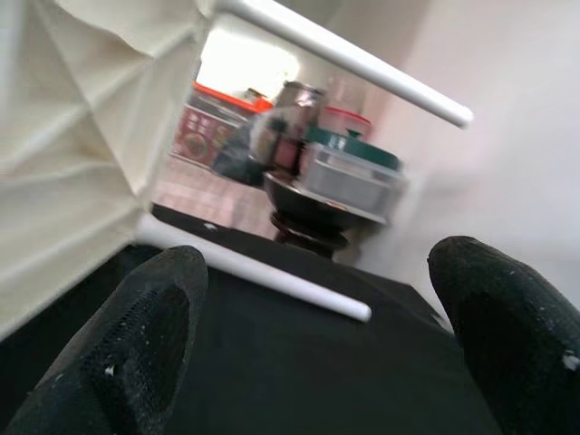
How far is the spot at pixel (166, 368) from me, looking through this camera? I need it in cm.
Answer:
7.3 centimetres.
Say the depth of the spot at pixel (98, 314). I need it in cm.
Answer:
About 6.7 centimetres from the camera.
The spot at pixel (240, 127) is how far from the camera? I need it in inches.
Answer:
It's 51.4 inches away.
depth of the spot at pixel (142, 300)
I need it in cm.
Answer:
6.8 centimetres.
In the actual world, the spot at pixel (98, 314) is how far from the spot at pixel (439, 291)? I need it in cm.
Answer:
I'd say 7.9 centimetres.
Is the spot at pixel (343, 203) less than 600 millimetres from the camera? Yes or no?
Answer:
No.
